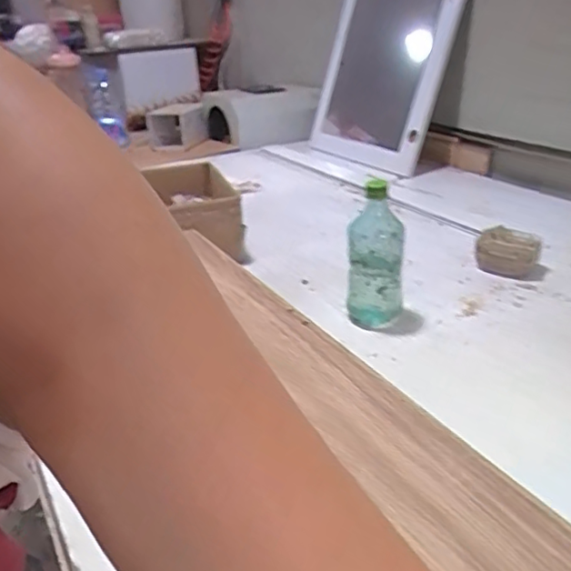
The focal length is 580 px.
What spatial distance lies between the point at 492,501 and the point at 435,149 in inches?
53.87

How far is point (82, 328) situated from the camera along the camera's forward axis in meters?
0.148

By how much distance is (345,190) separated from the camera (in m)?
1.434

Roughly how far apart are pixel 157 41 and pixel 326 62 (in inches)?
40.44

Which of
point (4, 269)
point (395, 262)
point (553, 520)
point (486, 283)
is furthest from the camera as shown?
point (486, 283)

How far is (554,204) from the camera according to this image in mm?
1248

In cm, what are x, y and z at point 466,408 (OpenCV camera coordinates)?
(21.1, 14.3, 67.7)

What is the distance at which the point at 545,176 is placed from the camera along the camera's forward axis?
4.305 feet

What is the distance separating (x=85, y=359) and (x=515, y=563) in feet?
1.068

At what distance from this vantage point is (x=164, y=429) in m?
0.147

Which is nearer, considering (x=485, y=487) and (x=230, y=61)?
(x=485, y=487)

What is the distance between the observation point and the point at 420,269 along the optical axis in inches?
39.56

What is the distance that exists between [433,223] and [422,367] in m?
0.521

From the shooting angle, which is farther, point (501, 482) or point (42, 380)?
point (501, 482)

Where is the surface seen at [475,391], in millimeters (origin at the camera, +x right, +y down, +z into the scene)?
(227, 127, 700)

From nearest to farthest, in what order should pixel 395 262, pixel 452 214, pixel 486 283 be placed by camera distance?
pixel 395 262, pixel 486 283, pixel 452 214

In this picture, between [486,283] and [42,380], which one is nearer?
[42,380]

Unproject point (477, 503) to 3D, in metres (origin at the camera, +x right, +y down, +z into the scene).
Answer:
(0.132, 0.149, 0.401)

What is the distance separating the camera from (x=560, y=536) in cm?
36.9

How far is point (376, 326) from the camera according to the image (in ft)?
2.786

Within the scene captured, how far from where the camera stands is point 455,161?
160.7 cm
